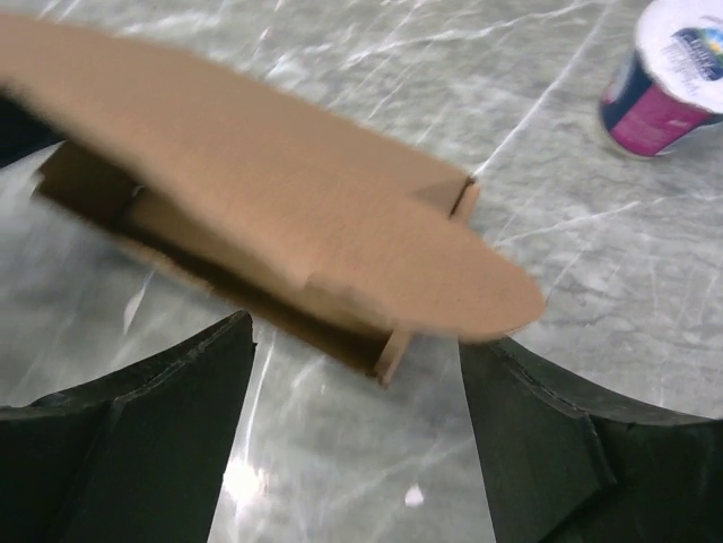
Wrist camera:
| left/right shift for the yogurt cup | 15 centimetres to the right |
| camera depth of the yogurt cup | 22 centimetres |
